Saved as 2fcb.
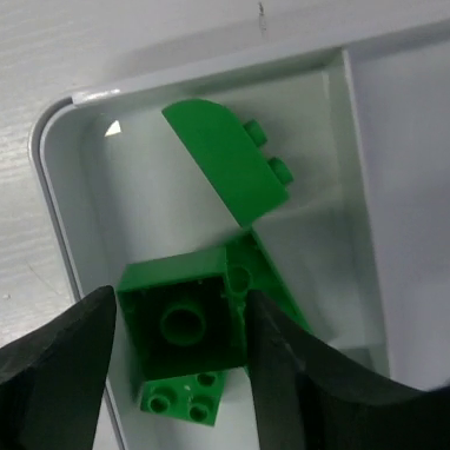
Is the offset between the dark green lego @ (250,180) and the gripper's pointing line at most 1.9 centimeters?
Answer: no
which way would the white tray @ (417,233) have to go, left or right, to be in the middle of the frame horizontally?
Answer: left
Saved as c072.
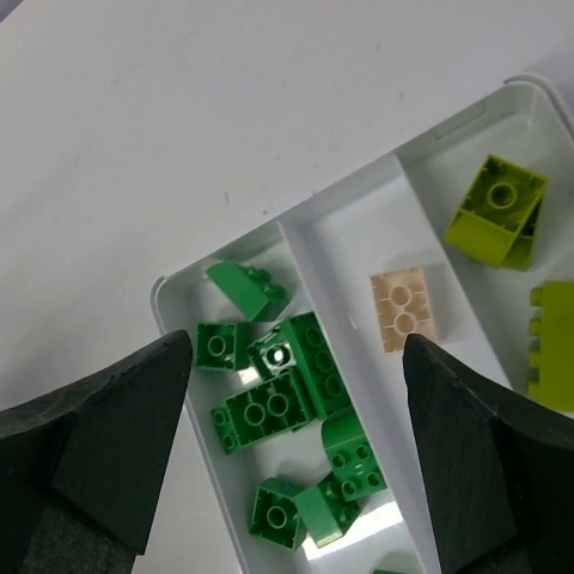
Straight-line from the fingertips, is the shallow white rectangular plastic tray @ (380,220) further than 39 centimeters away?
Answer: no
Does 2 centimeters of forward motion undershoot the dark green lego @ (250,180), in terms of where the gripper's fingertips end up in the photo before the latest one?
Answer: yes
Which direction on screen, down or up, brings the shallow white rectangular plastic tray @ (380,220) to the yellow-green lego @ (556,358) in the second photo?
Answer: down
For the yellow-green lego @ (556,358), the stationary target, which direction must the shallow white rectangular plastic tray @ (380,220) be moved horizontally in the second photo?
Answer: right
